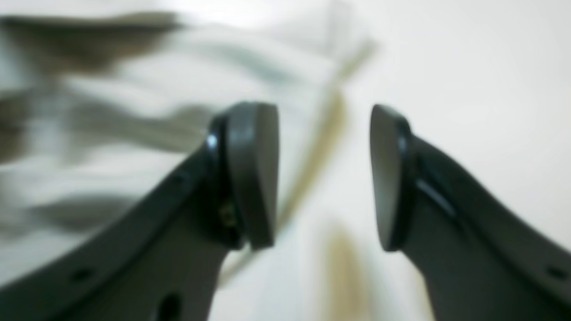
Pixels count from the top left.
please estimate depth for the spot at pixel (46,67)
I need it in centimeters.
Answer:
About 18.0 centimeters
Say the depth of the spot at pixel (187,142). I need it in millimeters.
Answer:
About 170 millimeters
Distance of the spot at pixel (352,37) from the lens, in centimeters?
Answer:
About 17.7 centimeters
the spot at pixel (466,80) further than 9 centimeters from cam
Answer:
Yes
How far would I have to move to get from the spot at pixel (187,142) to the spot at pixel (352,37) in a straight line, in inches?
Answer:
About 3.8 inches
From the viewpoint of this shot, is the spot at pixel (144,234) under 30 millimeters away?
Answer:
No
